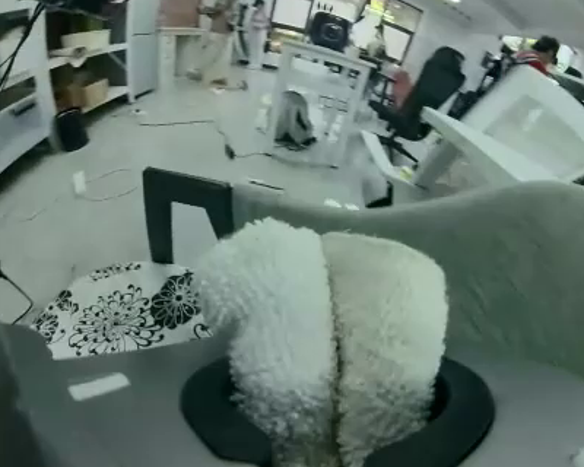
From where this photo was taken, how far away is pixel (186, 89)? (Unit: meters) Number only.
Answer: 2.452
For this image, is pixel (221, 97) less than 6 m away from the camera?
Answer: Yes.
